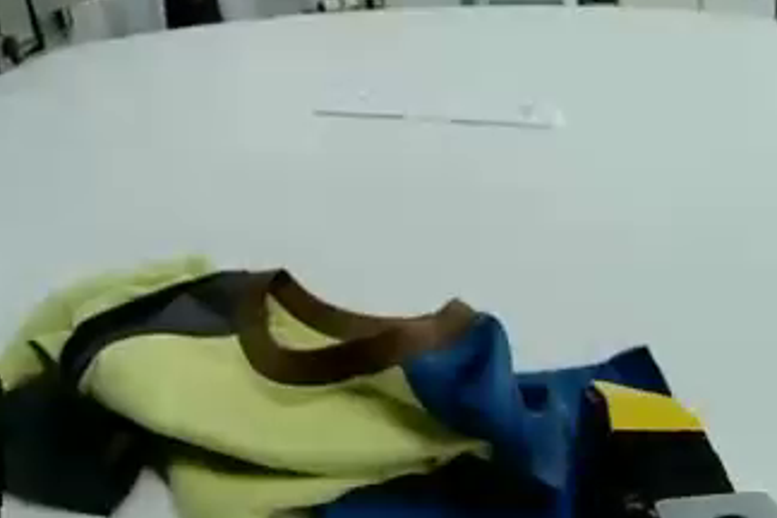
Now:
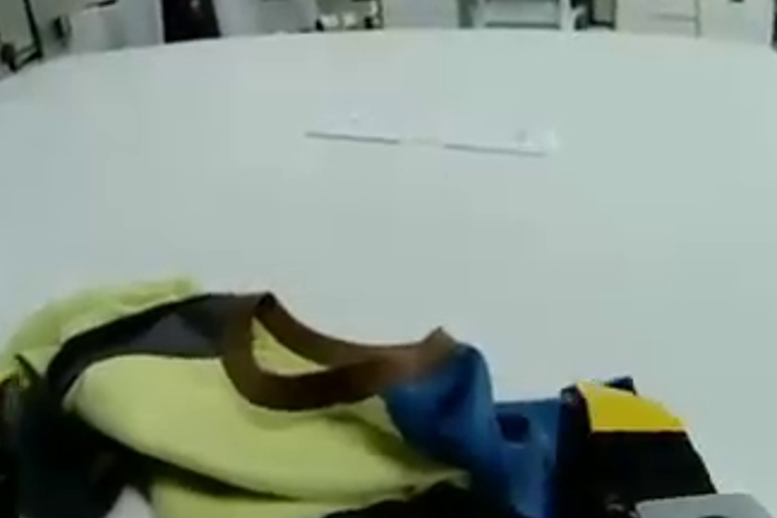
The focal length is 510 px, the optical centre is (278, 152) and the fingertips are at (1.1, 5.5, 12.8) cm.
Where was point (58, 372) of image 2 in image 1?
[72, 356]
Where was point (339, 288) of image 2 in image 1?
[351, 263]
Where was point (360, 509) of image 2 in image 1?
[380, 483]
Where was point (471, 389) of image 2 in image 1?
[491, 358]
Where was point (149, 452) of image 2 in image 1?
[166, 431]
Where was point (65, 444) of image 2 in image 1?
[79, 429]
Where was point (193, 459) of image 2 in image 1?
[211, 438]
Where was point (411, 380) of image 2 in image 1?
[430, 349]
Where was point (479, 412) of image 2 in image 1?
[500, 381]
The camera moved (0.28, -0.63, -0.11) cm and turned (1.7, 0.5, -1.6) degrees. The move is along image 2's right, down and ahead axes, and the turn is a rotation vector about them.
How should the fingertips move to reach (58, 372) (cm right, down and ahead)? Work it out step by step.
Match in image 1: (72, 356)
Lens distortion: too large to triangulate
Depth ≈ 25.3 cm
Right of the camera ≈ -12.6 cm
Down from the camera ≈ 12.6 cm
Offset = (right, down, depth) - fingertips = (-12.6, 12.6, 25.3) - (1.1, 5.5, 12.8) = (-13.7, 7.1, 12.5) cm
Would closing now pinch that exact spot? no
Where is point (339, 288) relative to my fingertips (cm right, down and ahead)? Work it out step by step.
Match in image 1: (351, 263)
Lens distortion: small
Without the rotation = (351, 263) rotated by (-1.7, -0.5, 1.6) degrees = (344, 281)
Parallax in y = 281 - 288 = -7 px, too small to triangulate
Depth ≈ 33.9 cm
Right of the camera ≈ 4.2 cm
Down from the camera ≈ 9.4 cm
Offset = (right, down, depth) - fingertips = (4.2, 9.4, 33.9) - (1.1, 5.5, 12.8) = (3.1, 3.9, 21.1) cm
Would closing now pinch that exact spot? no
